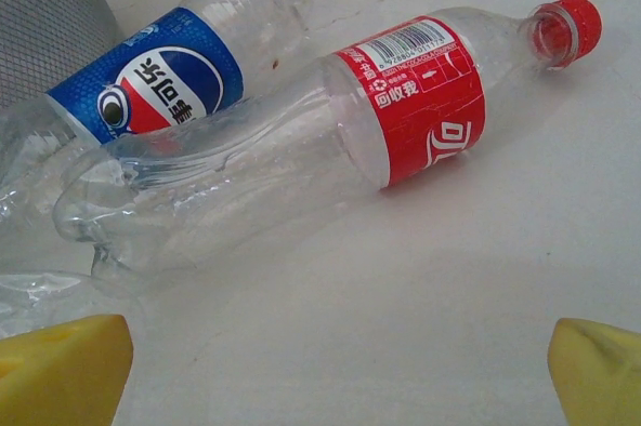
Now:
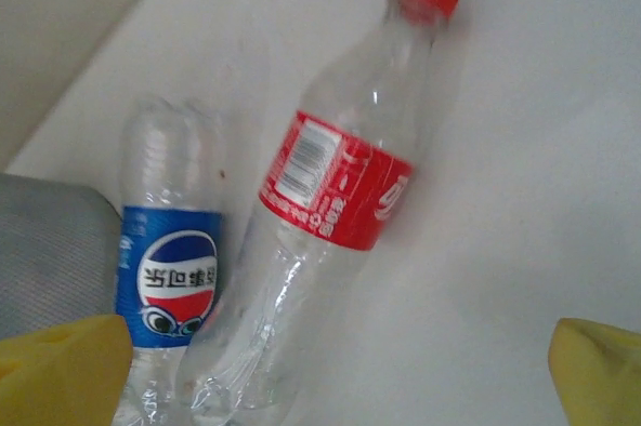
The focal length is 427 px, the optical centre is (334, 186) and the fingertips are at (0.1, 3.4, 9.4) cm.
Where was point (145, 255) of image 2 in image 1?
[160, 49]
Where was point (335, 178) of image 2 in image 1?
[423, 65]
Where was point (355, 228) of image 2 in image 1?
[406, 125]
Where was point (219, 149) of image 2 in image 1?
[290, 49]
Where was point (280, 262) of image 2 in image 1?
[311, 100]
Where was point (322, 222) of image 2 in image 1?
[384, 91]
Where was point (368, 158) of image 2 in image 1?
[464, 73]
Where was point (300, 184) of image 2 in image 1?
[388, 51]
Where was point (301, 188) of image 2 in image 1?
[386, 54]
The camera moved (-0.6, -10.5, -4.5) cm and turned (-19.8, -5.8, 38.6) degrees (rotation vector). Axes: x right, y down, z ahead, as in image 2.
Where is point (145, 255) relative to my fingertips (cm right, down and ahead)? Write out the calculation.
In image 1: (160, 49)
Lens distortion: small
With the camera's turn undone = (160, 49) rotated by (19.8, 5.8, -38.6) degrees = (87, 31)
Disparity in y = 31 − 255 = -224 px
Pixels from centre = 31 − 186 = -155 px
Depth = (focal length × move down − pixels from centre × move ahead) / disparity = (427 × (-10.5) − (-155) × (-4.5)) / (-224) = (-4483.5 − 697.5) / (-224) = -5181 / (-224) = 23.1 cm
Right of the camera = (x − centre x) × depth / focal length = (145 − 334) × 23.1 / 427 = -10.2 cm
Down from the camera = (y − centre y) × depth / focal length = (255 − 186) × 23.1 / 427 = 3.7 cm
From the fingertips = (right, down, depth) − fingertips = (-10.2, 3.7, 23.1) − (0.1, 3.4, 9.4) = (-10.3, 0.3, 13.7) cm
Between the fingers? no
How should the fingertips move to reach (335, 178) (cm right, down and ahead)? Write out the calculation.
In image 1: (423, 65)
Lens distortion: small
With the camera's turn undone = (423, 65) rotated by (19.8, 5.8, -38.6) degrees = (316, -167)
Disparity in y = -167 − 178 = -345 px
Pixels from centre = -167 − 186 = -353 px
Depth = (focal length × move down − pixels from centre × move ahead) / disparity = (427 × (-10.5) − (-353) × (-4.5)) / (-345) = (-4483.5 − 1588.5) / (-345) = -6072 / (-345) = 17.6 cm
Right of the camera = (x − centre x) × depth / focal length = (335 − 334) × 17.6 / 427 = 0.0 cm
Down from the camera = (y − centre y) × depth / focal length = (178 − 186) × 17.6 / 427 = -0.3 cm
From the fingertips = (right, down, depth) − fingertips = (0.0, -0.3, 17.6) − (0.1, 3.4, 9.4) = (-0.1, -3.7, 8.2) cm
Between the fingers? no
